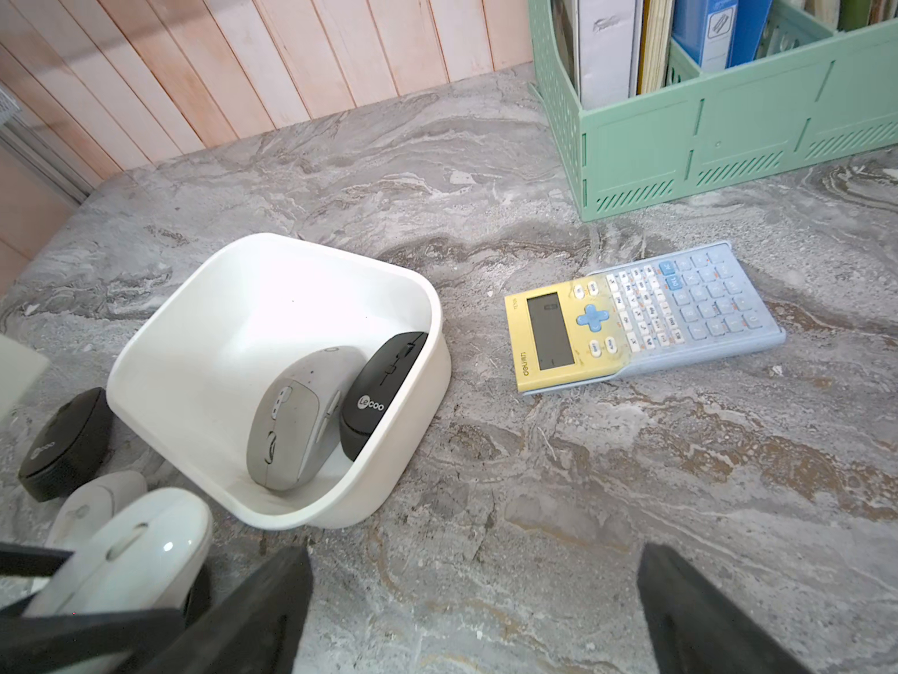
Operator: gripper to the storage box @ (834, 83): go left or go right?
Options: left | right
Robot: right
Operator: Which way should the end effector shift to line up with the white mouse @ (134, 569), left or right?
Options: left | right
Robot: left
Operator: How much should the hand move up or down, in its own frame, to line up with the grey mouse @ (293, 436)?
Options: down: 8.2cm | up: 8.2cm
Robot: down: 8.2cm
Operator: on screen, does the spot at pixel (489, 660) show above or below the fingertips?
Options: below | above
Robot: below
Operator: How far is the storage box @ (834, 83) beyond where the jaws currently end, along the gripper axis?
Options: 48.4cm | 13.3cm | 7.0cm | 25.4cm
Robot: 25.4cm
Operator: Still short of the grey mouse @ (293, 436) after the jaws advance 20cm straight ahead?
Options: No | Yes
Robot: No
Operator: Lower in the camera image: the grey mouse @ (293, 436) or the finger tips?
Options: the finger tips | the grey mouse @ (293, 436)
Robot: the finger tips
